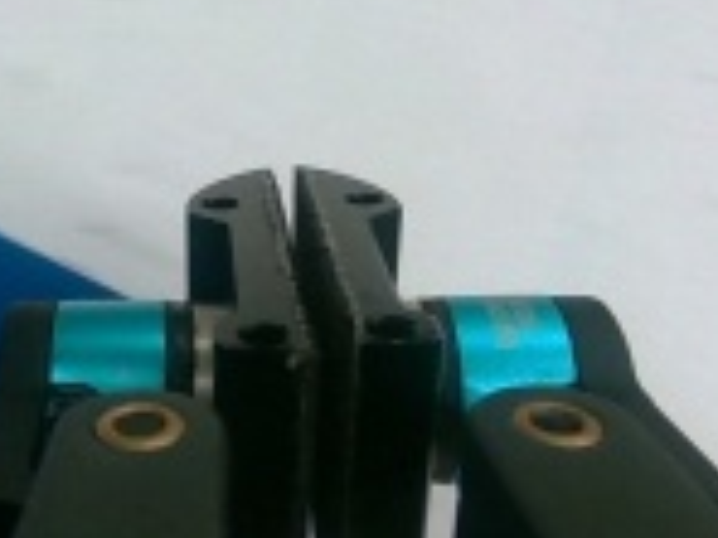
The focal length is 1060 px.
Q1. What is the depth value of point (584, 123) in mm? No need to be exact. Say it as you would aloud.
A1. one hundred seventy-seven millimetres

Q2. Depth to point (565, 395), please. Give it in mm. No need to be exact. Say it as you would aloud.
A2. eighty-two millimetres

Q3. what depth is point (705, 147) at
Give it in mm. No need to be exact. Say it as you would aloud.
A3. one hundred eighty-two millimetres

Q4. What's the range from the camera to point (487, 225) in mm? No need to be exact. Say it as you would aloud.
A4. one hundred sixty-three millimetres

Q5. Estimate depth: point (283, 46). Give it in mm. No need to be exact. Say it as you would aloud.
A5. one hundred sixty-eight millimetres

